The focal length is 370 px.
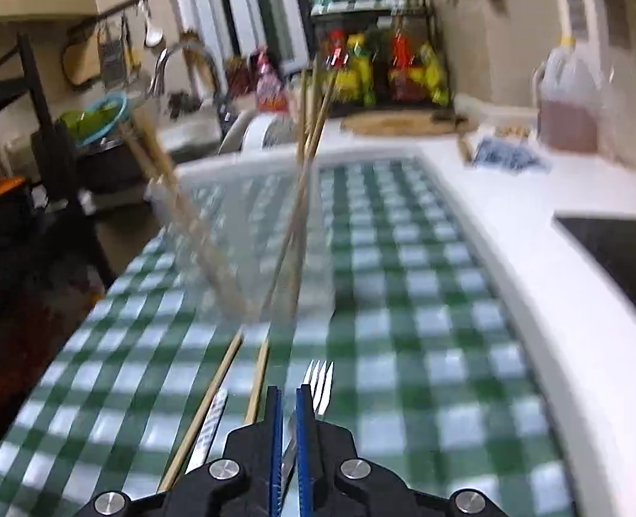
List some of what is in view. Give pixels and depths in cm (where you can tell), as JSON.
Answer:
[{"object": "fork", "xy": [316, 383]}, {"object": "glass", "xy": [251, 264]}, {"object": "white spoon", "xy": [204, 443], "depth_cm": 23.6}]

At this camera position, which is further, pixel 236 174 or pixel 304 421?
pixel 236 174

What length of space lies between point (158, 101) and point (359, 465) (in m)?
1.438

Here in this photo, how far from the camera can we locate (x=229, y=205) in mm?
294

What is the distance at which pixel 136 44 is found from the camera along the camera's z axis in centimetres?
110.2

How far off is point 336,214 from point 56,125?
884 millimetres

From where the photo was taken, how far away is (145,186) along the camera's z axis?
792 mm

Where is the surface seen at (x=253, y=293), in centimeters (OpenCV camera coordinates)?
(-6.0, 3.2, 34.1)

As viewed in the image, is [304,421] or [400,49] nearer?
[304,421]

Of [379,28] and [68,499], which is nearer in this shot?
[68,499]

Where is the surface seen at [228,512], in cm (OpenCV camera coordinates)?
(-1.8, 5.3, 6.2)

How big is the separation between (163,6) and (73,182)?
2.623 feet

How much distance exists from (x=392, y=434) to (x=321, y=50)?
113.8 centimetres

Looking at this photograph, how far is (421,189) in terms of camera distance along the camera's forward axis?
2.050 feet

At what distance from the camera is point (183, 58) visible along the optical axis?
3.777 ft

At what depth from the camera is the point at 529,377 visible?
0.250 m

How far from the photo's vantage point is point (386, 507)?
0.062 m

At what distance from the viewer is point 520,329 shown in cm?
26.8
